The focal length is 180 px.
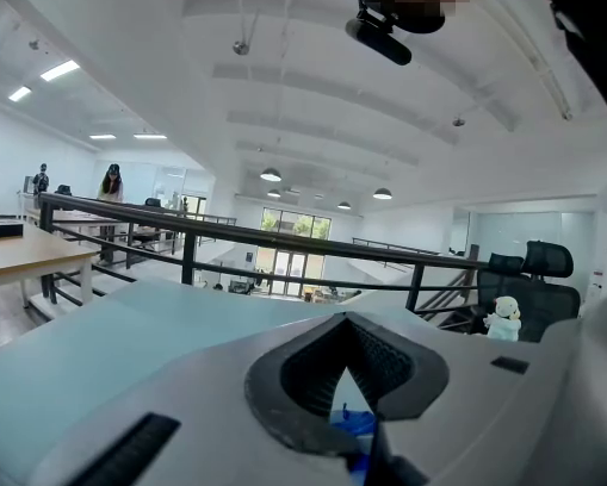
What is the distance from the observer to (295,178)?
612.8 cm

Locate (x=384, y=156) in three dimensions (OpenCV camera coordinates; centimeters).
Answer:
(226.4, -236.3, 435.9)

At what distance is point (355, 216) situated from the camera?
659.5 cm

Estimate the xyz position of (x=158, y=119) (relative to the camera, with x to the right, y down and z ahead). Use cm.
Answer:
(-216.6, -176.5, 182.3)

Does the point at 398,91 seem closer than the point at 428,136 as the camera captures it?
Yes

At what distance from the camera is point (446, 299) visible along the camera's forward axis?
2.944 meters

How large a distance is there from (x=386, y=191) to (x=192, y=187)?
5674 mm

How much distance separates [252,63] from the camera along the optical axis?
2113 millimetres

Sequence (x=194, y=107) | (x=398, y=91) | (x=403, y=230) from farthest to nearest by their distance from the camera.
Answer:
(x=403, y=230) > (x=194, y=107) > (x=398, y=91)

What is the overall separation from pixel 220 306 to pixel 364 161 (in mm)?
5639

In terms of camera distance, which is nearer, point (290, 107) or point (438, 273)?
point (438, 273)

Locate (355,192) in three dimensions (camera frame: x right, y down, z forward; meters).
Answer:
(1.955, -1.865, 6.315)

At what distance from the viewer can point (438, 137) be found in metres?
3.034

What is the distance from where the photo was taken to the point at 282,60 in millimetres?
2004

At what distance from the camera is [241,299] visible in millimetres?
697

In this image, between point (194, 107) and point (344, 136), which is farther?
point (344, 136)

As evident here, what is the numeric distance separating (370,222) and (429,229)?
7.958 feet

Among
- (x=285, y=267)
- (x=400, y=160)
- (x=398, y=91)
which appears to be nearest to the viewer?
(x=398, y=91)

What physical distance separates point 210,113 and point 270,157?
8.283 feet

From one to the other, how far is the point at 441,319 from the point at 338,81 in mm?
4709

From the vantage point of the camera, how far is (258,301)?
704mm

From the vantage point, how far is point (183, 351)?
0.337 m

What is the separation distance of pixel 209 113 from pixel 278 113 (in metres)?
1.610
